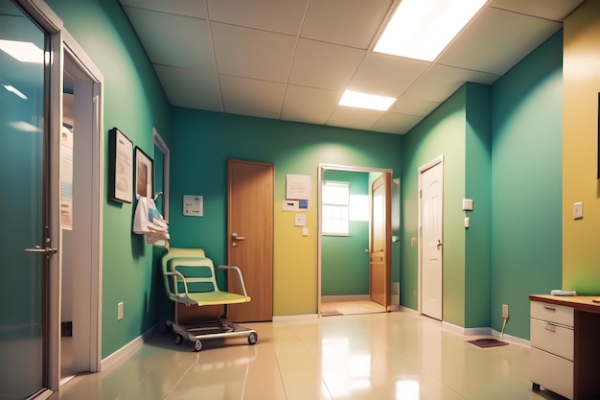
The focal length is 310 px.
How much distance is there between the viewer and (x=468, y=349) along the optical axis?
2770 millimetres

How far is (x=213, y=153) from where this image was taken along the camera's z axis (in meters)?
4.09

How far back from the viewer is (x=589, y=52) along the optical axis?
7.21 feet

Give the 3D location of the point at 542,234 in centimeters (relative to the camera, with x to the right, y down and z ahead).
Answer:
(213, 30, 268)

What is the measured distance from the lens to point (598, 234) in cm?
207

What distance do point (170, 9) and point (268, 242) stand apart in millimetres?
2736

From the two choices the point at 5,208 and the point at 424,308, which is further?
the point at 424,308

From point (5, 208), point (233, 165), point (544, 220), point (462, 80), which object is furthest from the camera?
point (233, 165)

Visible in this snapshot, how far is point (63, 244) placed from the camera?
8.87 feet

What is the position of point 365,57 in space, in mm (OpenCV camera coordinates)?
(621, -1351, 2895)

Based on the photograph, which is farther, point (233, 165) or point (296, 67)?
point (233, 165)

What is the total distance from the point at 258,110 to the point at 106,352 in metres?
3.07

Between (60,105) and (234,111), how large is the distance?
258cm

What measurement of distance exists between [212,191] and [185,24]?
2047mm

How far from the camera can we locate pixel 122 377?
205 cm

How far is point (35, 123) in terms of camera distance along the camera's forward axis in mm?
1566

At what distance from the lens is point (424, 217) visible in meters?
4.20

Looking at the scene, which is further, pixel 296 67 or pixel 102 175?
pixel 296 67

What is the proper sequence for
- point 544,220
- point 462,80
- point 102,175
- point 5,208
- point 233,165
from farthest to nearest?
point 233,165 → point 462,80 → point 544,220 → point 102,175 → point 5,208

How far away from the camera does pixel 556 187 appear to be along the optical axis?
2586 millimetres

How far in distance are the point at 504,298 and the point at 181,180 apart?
390cm

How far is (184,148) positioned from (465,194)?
135 inches

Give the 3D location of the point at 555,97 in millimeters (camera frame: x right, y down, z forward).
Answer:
(2190, -879, 2623)
